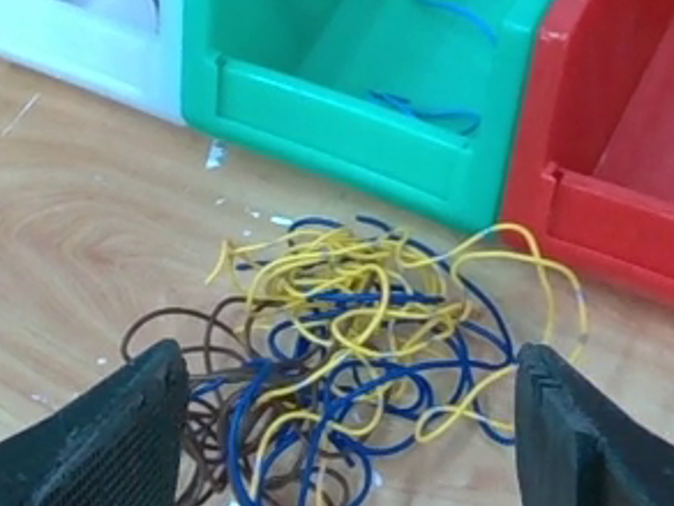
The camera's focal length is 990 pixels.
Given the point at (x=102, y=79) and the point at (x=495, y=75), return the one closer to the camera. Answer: the point at (x=495, y=75)
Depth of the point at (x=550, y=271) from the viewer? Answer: 318 mm
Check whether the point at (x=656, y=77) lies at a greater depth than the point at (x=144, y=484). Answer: yes
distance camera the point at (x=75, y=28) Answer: 367 mm
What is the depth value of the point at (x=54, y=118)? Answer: 407 mm
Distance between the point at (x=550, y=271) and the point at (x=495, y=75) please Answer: 74 mm
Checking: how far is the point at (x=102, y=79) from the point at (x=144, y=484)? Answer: 264 mm
